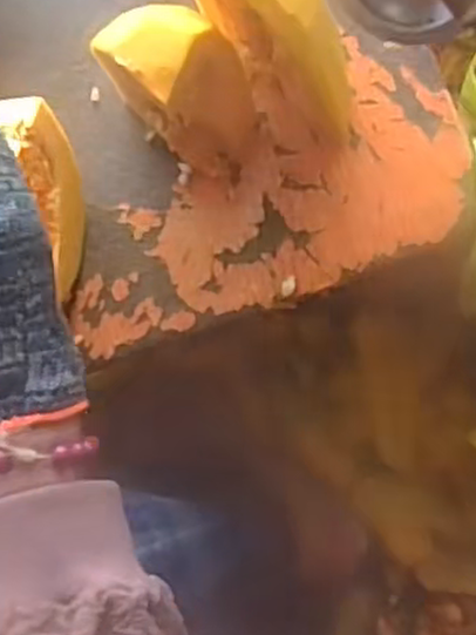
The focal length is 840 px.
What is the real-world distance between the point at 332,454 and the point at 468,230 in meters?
0.324

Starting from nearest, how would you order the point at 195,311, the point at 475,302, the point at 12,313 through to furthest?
the point at 12,313 → the point at 195,311 → the point at 475,302

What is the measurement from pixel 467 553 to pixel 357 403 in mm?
164

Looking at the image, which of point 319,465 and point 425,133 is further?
point 319,465

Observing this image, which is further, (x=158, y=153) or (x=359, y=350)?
(x=359, y=350)

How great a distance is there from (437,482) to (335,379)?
12.9 centimetres

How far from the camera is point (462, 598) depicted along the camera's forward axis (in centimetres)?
74.4

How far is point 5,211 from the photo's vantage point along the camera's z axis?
311 mm

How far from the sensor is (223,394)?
78.9 cm

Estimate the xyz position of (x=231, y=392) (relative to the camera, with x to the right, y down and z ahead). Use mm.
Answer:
(-6, 71, 788)

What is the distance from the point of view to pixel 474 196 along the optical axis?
0.492m

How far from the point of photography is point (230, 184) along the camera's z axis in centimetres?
50.5

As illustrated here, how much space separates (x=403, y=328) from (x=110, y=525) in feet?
1.520

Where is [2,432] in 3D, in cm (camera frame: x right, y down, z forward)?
(-8.7, 4.3, 31.2)

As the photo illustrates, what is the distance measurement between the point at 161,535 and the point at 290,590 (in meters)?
0.316

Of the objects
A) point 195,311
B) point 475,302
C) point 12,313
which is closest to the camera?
point 12,313

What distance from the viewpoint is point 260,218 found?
1.644 feet

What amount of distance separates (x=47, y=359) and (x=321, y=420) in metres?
0.478

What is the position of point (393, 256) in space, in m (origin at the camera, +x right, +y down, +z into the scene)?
(0.091, -0.035, 0.492)

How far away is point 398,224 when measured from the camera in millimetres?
493

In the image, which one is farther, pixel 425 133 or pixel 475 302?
pixel 475 302

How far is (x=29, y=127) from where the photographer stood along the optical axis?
462mm

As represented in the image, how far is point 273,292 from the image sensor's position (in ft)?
1.622
